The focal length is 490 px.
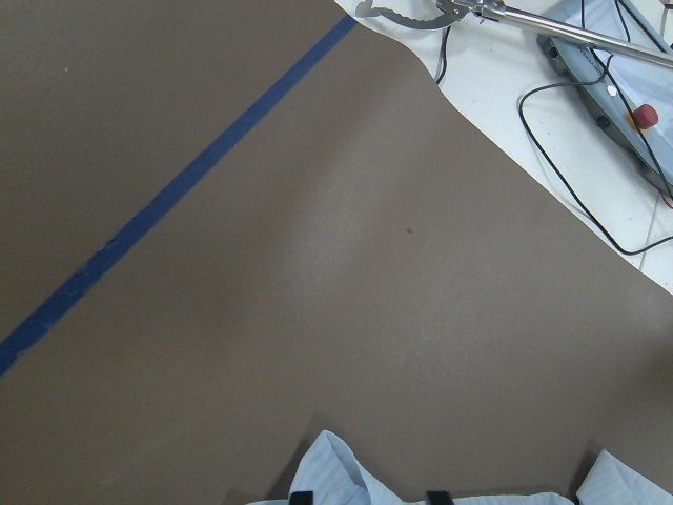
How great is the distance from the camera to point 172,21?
0.292 meters

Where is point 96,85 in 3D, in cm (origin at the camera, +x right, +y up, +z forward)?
(-12.8, 9.0, 25.9)

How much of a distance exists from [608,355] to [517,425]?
0.105m

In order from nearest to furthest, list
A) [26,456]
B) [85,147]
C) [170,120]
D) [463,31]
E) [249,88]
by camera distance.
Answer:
[26,456] → [85,147] → [170,120] → [249,88] → [463,31]

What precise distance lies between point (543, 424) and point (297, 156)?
0.742 feet

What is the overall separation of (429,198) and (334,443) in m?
0.170

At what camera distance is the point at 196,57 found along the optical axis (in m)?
0.290

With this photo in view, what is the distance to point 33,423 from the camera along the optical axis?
0.199 m

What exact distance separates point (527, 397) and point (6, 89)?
1.106ft

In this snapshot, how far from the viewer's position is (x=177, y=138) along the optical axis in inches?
10.55

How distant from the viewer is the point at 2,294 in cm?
21.0

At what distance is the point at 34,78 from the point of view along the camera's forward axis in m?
0.246

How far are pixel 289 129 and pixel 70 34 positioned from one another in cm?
12.8

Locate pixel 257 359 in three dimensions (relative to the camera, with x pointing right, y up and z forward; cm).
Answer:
(-4.0, -5.2, 24.6)

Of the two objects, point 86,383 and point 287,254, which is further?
point 287,254

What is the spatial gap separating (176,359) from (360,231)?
0.422 ft

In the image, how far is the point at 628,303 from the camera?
377mm

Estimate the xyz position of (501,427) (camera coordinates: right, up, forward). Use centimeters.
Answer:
(9.8, -10.3, 29.3)

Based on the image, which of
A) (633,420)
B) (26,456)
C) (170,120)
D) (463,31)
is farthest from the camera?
(463,31)

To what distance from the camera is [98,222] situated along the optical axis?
0.236 meters

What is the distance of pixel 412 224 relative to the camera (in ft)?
1.037

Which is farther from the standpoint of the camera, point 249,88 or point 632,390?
point 632,390

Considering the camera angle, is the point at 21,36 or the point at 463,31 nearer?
the point at 21,36
